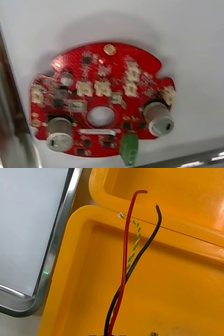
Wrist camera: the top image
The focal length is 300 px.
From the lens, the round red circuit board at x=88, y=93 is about 18.2 cm away.
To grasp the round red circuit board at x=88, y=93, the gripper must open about 8.7 cm.
